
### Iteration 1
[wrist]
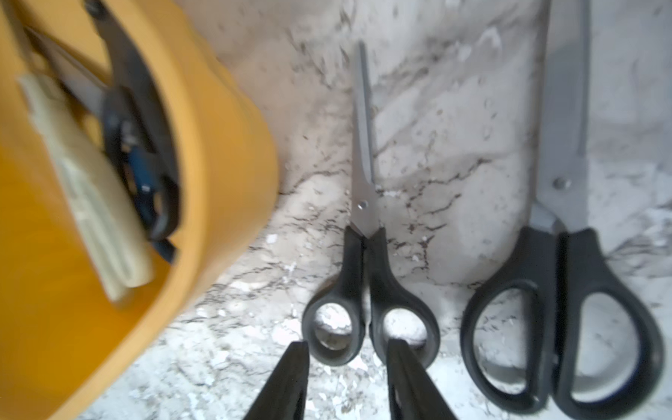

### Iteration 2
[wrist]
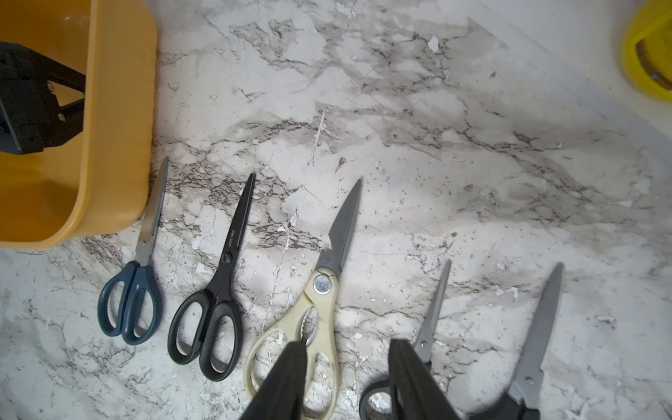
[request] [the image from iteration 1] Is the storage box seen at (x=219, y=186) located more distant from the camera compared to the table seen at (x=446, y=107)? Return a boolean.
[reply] False
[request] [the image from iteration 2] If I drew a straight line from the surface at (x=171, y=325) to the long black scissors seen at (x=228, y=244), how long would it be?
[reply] That's roughly 8.9 cm.
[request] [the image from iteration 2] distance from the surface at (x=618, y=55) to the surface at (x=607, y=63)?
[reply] That's roughly 0.8 cm.
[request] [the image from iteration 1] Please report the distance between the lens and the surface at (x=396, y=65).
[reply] About 10.5 cm.
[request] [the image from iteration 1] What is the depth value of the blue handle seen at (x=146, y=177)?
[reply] Maybe 11.8 cm.
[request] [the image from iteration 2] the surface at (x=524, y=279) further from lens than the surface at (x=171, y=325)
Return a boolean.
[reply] False
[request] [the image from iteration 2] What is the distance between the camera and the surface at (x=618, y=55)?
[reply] Somewhere near 16.8 cm.
